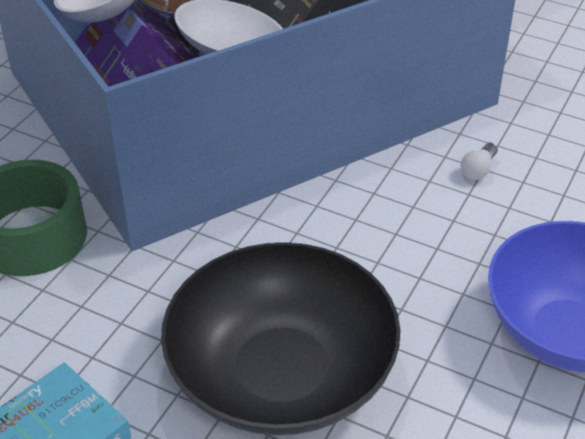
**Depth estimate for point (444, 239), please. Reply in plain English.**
35.0 in from the camera.

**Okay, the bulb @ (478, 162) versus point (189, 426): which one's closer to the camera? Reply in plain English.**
Point (189, 426) is nearer.

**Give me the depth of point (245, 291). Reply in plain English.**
It's about 32.4 in away.

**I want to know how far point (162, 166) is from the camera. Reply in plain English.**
That's 33.0 in.

